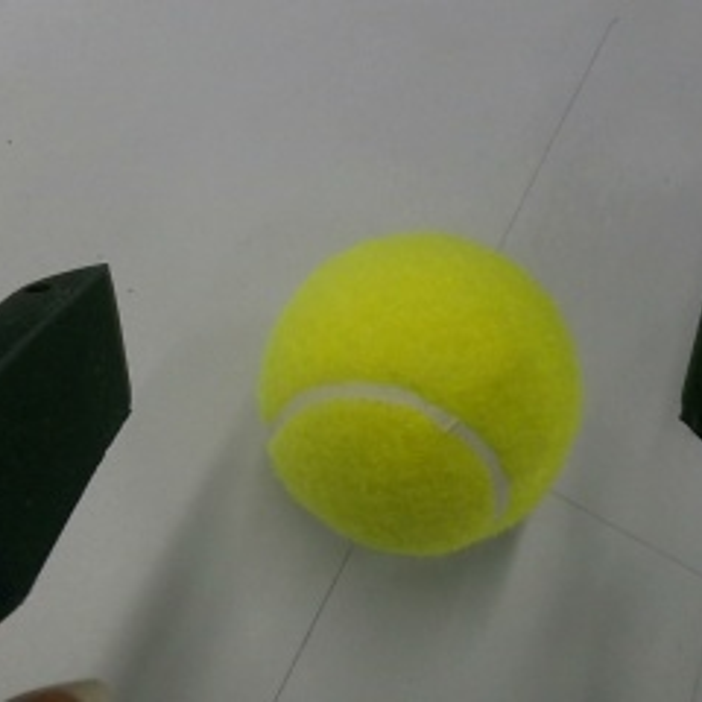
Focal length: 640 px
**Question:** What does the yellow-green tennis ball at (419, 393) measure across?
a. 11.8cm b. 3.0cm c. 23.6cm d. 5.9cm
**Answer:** d

